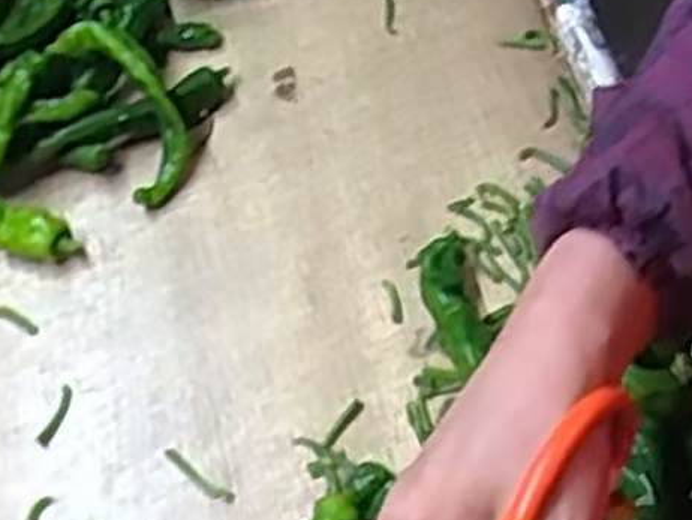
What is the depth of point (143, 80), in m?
0.637
